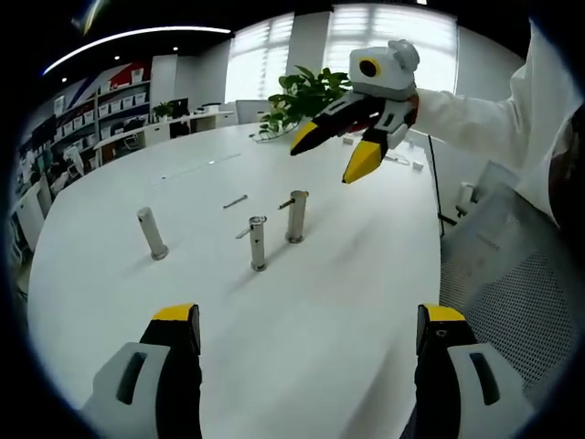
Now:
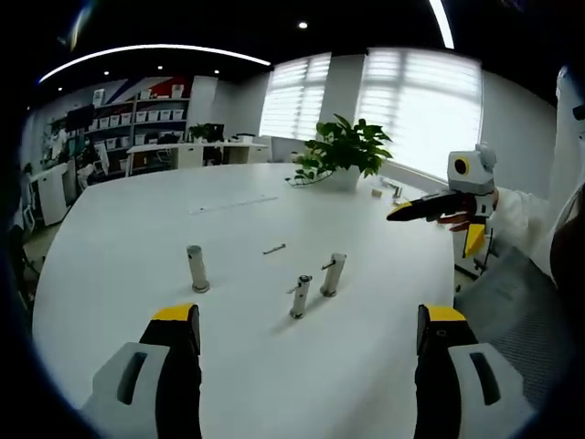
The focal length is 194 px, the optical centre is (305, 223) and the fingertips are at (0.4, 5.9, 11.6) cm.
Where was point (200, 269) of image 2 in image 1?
[155, 233]
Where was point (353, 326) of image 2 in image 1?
[324, 272]
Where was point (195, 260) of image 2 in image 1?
[148, 224]
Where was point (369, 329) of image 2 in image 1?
[344, 274]
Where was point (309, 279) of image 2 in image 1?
[262, 220]
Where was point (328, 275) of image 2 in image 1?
[291, 219]
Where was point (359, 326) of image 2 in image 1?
[331, 272]
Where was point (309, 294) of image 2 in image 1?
[268, 240]
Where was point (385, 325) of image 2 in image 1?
[361, 268]
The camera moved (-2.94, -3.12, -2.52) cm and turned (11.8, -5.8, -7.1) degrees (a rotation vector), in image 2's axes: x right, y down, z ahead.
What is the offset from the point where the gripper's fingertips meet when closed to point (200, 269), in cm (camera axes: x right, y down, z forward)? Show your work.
In image 1: (155, 233)
Lens distortion: too large to triangulate
Depth by eye ≈ 21.6 cm
Right of the camera ≈ -13.3 cm
Down from the camera ≈ 5.8 cm
From the fingertips = (right, down, depth) - fingertips = (-13.3, 5.8, 21.6) - (0.4, 5.9, 11.6) = (-13.7, -0.1, 10.0) cm
Would the fingertips close on that exact spot? no
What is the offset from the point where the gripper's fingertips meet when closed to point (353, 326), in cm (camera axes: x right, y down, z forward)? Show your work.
In image 1: (324, 272)
Lens distortion: too large to triangulate
Depth by eye ≈ 22.3 cm
Right of the camera ≈ 6.3 cm
Down from the camera ≈ 13.4 cm
From the fingertips = (right, down, depth) - fingertips = (6.3, 13.4, 22.3) - (0.4, 5.9, 11.6) = (5.9, 7.5, 10.7) cm
Would the fingertips close on that exact spot? no
